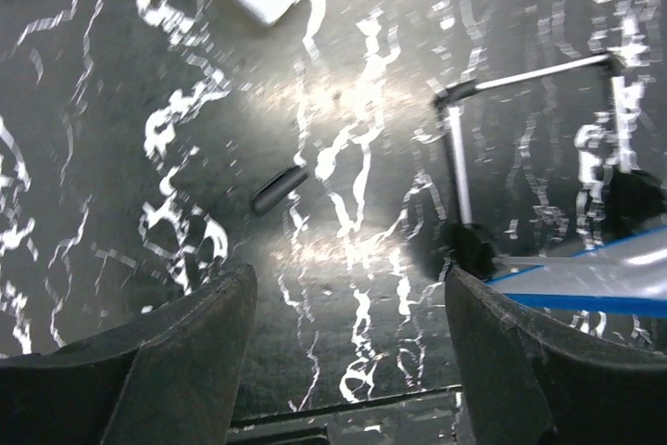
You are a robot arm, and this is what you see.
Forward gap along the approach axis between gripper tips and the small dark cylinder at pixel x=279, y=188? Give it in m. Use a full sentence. The along-axis distance from the fingertips to the small dark cylinder at pixel x=279, y=188 works out to 0.105 metres.
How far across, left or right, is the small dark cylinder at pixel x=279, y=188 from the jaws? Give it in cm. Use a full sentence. The arm's lateral step to align the jaws with the small dark cylinder at pixel x=279, y=188 is 4.7 centimetres left.
